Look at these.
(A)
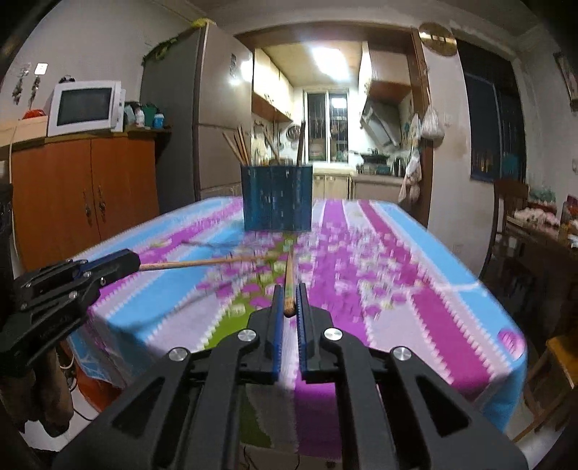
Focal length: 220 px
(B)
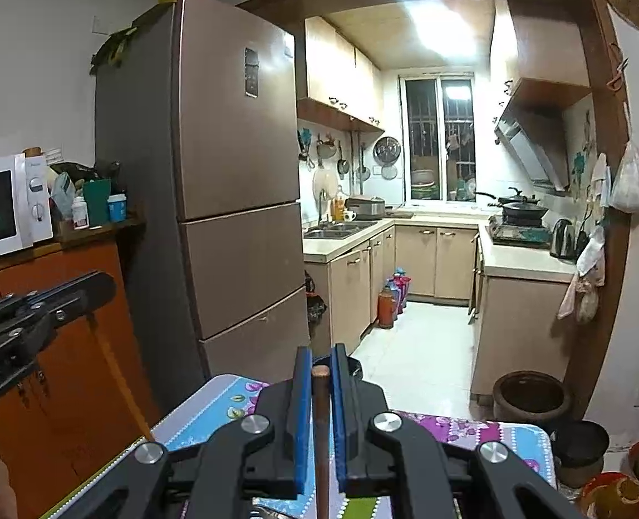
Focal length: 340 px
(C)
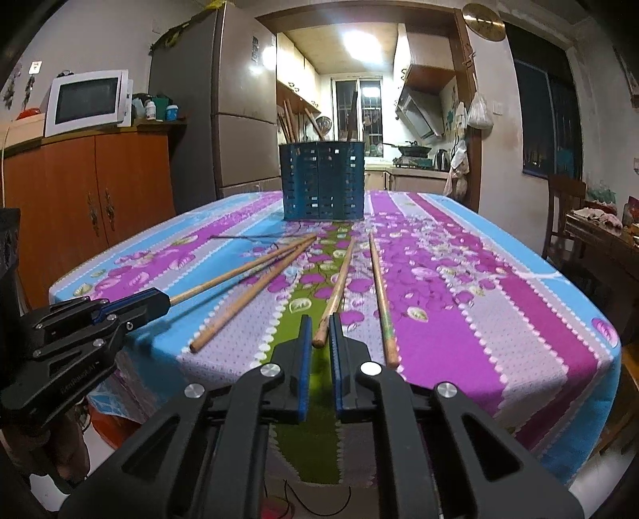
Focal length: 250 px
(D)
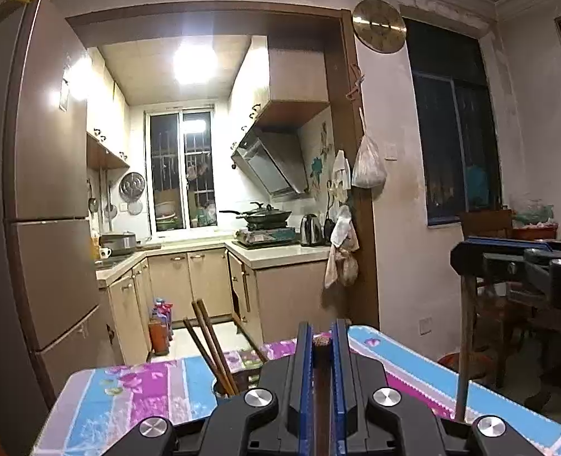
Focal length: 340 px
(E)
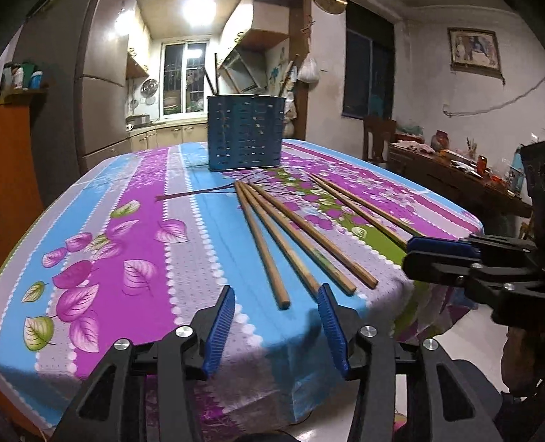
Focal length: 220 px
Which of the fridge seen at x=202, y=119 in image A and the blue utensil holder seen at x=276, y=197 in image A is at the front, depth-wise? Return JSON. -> {"estimate": "blue utensil holder"}
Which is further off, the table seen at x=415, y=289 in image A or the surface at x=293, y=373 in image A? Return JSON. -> {"estimate": "table seen at x=415, y=289 in image A"}
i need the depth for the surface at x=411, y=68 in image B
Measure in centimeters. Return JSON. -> {"estimate_cm": 303.9}
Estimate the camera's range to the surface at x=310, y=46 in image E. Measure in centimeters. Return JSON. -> {"estimate_cm": 130.7}
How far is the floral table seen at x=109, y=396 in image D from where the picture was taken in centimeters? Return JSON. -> {"estimate_cm": 56.9}
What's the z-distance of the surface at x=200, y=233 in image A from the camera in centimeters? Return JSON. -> {"estimate_cm": 46.0}
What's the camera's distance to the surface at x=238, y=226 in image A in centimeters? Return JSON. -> {"estimate_cm": 50.2}
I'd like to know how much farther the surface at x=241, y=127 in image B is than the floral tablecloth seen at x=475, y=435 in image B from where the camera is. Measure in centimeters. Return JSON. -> {"estimate_cm": 45.5}
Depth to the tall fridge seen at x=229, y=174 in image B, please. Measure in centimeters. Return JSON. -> {"estimate_cm": 97.5}
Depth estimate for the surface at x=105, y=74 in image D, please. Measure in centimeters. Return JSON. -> {"estimate_cm": 223.9}
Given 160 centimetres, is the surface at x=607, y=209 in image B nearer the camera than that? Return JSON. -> {"estimate": true}
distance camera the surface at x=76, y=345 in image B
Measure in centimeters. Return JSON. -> {"estimate_cm": 78.1}
